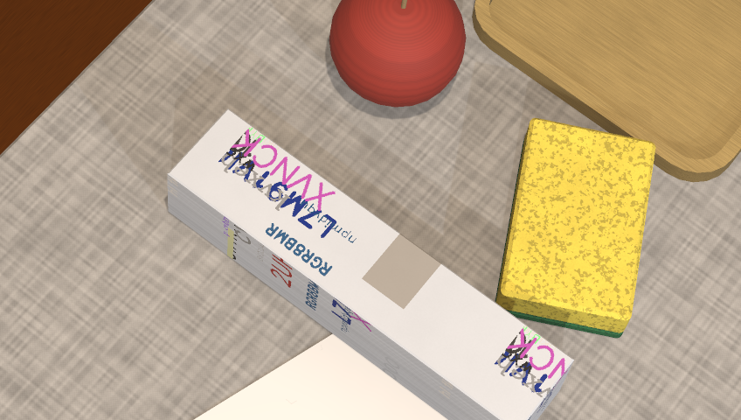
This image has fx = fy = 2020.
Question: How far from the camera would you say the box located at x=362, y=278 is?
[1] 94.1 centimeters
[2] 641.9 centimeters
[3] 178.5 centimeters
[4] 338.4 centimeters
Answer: 1

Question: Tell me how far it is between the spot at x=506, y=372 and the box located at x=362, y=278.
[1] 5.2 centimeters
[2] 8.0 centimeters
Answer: 2

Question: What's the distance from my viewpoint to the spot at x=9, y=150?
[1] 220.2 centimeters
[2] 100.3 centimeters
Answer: 2

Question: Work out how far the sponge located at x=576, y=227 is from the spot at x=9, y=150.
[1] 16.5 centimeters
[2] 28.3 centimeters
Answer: 2

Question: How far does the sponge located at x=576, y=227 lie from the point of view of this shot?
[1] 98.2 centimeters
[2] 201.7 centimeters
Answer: 1

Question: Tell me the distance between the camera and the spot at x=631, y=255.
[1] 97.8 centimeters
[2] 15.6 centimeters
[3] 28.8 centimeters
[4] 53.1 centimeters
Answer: 1

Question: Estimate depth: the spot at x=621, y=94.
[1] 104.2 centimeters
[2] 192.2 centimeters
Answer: 1

